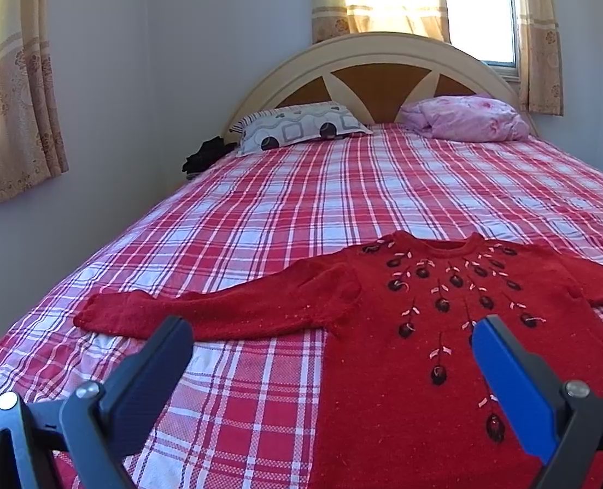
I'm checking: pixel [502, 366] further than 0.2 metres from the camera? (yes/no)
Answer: no
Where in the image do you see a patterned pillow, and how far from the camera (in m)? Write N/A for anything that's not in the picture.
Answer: [297, 126], 1.4 metres
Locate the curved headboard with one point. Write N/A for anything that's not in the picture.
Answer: [373, 69]
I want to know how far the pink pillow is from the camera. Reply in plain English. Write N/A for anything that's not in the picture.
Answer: The depth of the pink pillow is 1.3 metres.
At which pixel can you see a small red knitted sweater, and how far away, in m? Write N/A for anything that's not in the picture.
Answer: [439, 342], 0.4 metres
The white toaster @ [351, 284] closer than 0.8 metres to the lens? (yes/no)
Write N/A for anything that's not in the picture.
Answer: N/A
